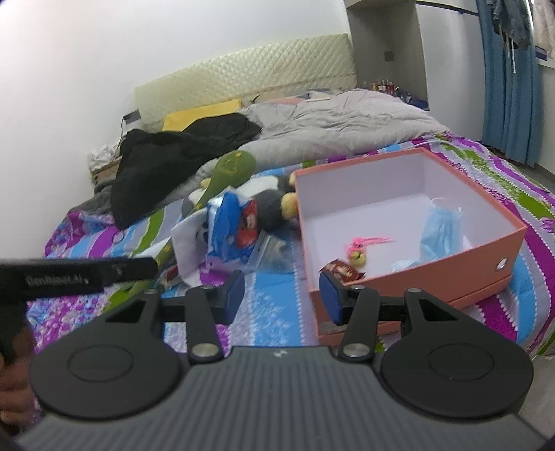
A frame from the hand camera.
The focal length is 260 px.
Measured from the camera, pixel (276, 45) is 169.0 cm away.
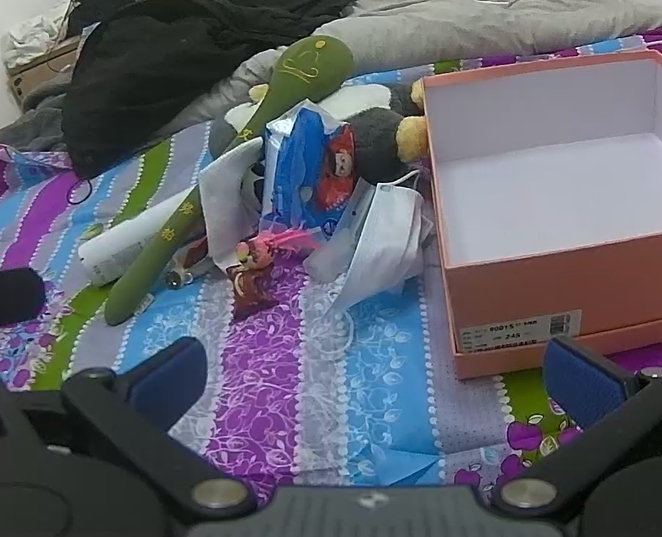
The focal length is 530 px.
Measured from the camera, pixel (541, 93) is 57.1 cm away.
